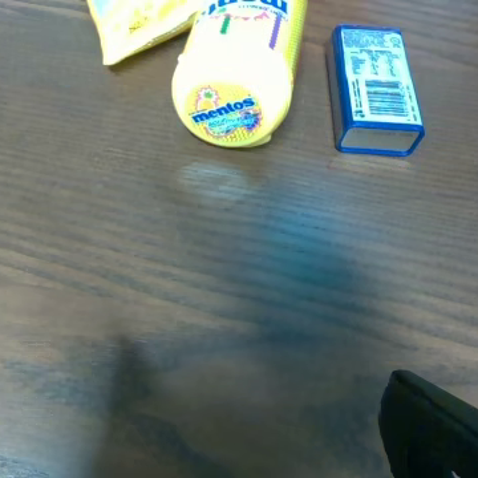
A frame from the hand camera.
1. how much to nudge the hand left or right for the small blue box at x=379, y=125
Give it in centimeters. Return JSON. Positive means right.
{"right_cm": 9.8}
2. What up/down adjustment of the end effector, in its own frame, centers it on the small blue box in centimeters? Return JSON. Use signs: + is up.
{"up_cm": 3.0}
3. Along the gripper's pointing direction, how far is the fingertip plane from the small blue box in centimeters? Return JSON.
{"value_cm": 14.4}
